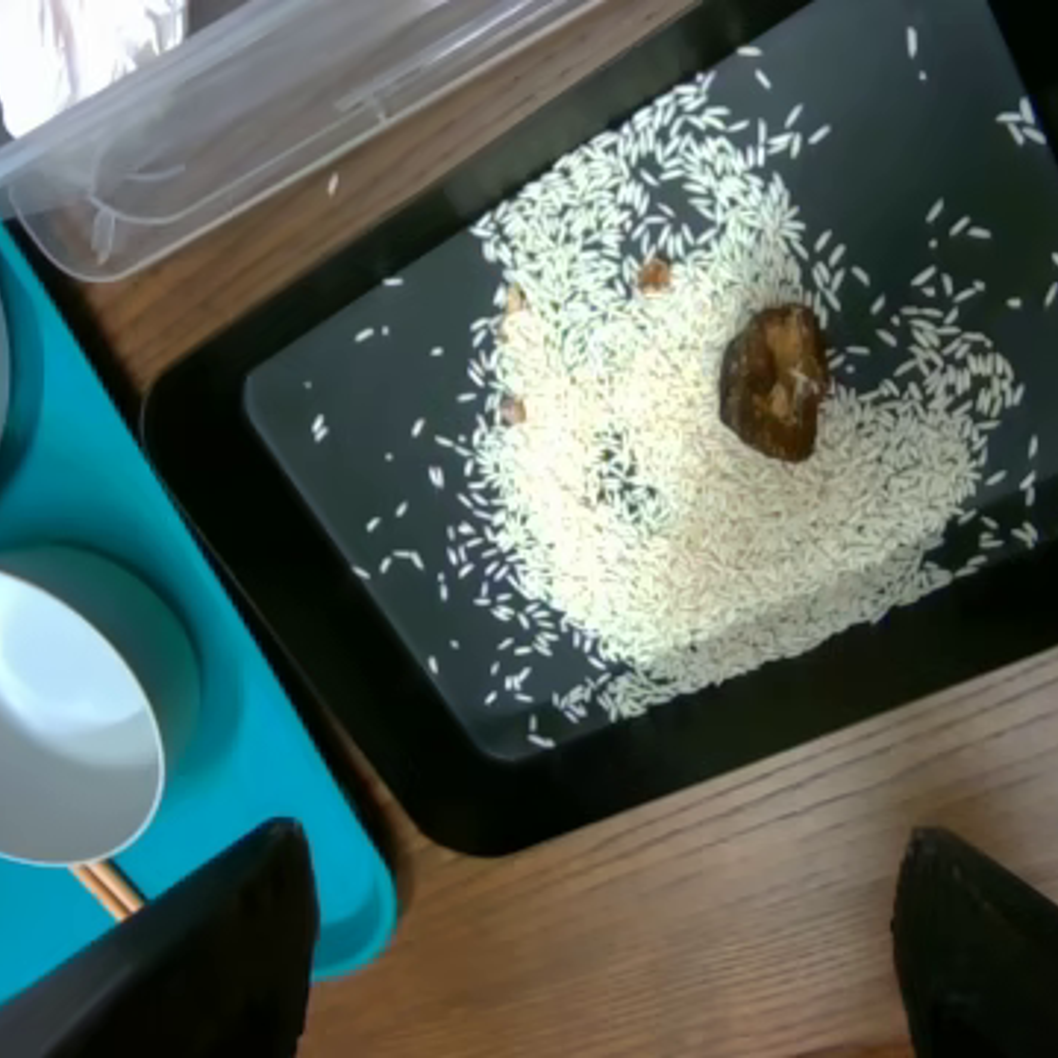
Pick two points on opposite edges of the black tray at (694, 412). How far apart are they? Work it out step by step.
True size ≈ 19.7 cm
Edge pixels: (567, 95), (824, 733)
Size in the image = √((824 - 567)² + (733 - 95)²) = 688 px
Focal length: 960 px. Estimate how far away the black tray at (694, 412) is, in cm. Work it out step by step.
Depth = focal length · true size / size in the image = 960 · 19.7 / 688 = 27.5 cm
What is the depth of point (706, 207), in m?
0.266
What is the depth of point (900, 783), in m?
0.326
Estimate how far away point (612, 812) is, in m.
0.306
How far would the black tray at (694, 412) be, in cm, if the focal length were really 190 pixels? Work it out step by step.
Depth = focal length · true size / size in the image = 190 · 19.7 / 688 = 5.4 cm
